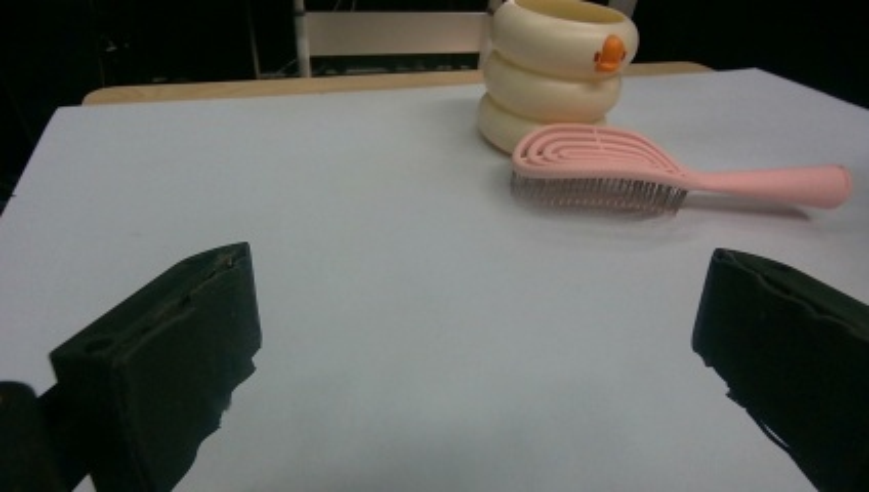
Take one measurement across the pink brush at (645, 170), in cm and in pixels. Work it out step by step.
True size ≈ 22.6 cm
Edges: (512, 160), (852, 186)
Apparent size = √((852 − 512)² + (186 − 160)²) = 341 px
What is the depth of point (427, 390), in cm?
17.9
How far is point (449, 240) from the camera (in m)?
0.255
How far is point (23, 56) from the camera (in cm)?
104.1
